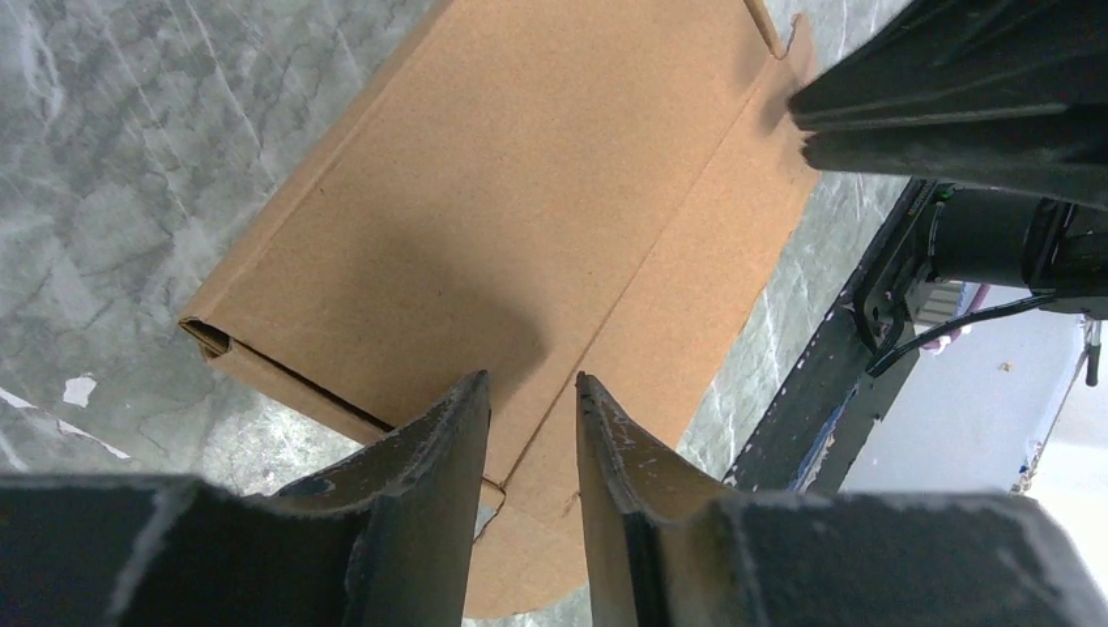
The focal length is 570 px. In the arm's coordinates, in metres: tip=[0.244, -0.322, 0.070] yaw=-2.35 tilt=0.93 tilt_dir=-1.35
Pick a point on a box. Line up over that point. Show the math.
Box: pixel (528, 222)
Where the gripper would land: (518, 378)
Offset right in the picture: about 0.002 m
Offset up in the picture: about 0.042 m
Picture right, in the arm's axes = (cos(yaw), sin(yaw)) = (cos(-2.35), sin(-2.35)) = (-0.703, -0.711)
Picture up, in the arm's axes = (-sin(yaw), cos(yaw)) = (0.711, -0.703)
Move = offset right * picture right + offset up * picture up = 0.002 * (-0.703, -0.711) + 0.042 * (0.711, -0.703) = (0.028, -0.031) m
Goal = tip + move = (0.244, -0.322) + (0.028, -0.031) = (0.272, -0.353) m
Length of the move = sqrt(0.028^2 + (-0.031)^2) = 0.042 m
Lined up to begin with (within 0.02 m)? 0.042 >= 0.02, so no
